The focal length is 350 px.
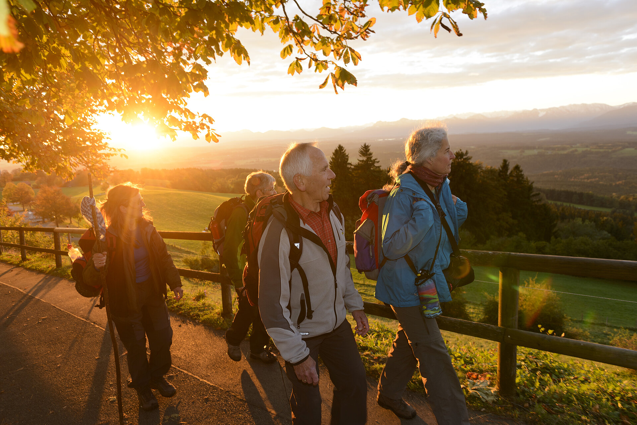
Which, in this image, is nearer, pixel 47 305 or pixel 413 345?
pixel 413 345

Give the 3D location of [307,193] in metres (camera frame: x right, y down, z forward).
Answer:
(-0.07, -0.12, 2.20)

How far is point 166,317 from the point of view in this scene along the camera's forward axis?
135 inches

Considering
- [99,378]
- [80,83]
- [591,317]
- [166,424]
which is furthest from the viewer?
[591,317]

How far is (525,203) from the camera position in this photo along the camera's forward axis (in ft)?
211

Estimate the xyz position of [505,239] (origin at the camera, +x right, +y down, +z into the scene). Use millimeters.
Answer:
(28709, 4160, 54531)

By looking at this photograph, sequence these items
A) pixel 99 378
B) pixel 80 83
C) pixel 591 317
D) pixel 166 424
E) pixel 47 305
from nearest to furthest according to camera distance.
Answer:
pixel 166 424 < pixel 99 378 < pixel 80 83 < pixel 47 305 < pixel 591 317

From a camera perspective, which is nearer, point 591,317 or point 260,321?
point 260,321

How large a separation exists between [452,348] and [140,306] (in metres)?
3.33

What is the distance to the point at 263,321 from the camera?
2.06m

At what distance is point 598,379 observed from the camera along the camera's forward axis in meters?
3.26

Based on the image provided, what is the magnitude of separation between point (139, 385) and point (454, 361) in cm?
305

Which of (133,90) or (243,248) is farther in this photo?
(133,90)

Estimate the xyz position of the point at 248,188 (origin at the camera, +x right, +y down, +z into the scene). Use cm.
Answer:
(-72, -24, 365)

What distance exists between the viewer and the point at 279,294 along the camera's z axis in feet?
6.76

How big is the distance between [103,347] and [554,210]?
85.6 m

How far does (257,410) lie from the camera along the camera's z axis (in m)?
3.03

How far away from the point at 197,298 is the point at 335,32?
4.73 metres

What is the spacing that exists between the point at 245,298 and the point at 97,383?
1.73 meters

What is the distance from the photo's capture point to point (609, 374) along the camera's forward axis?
12.0ft

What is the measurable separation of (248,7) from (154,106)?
1.69 metres

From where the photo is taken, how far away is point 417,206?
2.34m

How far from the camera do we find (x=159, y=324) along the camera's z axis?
11.0 ft
